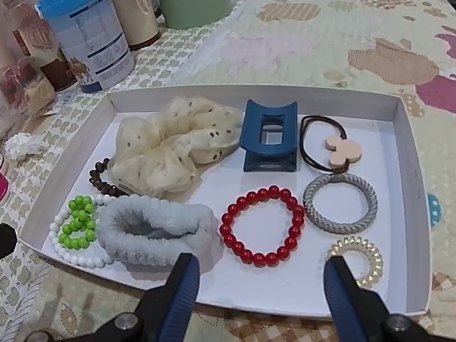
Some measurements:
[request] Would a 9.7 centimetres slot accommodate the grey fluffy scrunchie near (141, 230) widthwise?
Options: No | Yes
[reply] Yes
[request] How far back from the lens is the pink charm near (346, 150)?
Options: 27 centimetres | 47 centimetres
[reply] 27 centimetres
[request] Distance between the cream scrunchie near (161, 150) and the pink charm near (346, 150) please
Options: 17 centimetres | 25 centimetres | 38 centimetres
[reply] 17 centimetres
